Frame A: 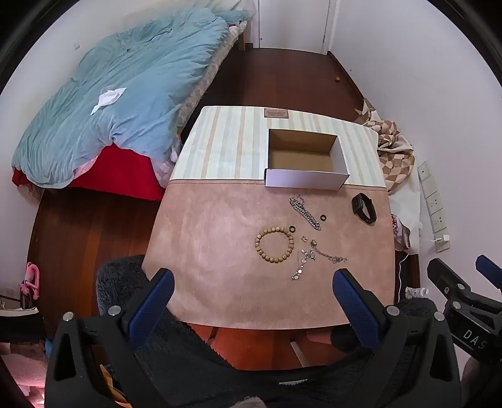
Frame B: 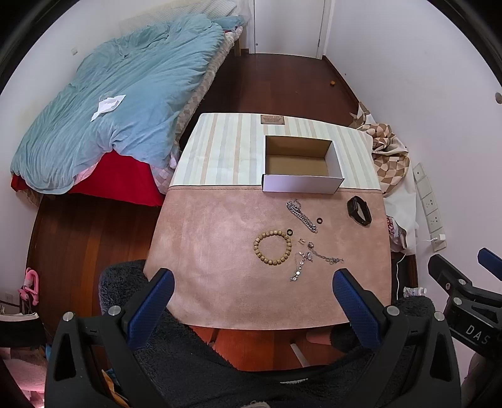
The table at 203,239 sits 40 cm from the camera.
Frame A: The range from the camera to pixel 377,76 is 92 cm.
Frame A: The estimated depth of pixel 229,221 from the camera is 40 cm.
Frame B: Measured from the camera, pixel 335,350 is 63 cm away.
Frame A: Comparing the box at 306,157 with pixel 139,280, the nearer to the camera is pixel 139,280.
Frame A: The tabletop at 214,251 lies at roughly 38 cm from the camera.
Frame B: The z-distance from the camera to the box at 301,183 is 41 cm.
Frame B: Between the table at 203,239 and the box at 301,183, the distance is 24 cm.
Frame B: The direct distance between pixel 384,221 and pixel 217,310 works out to 45 cm.
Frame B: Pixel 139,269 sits 37 cm from the camera.
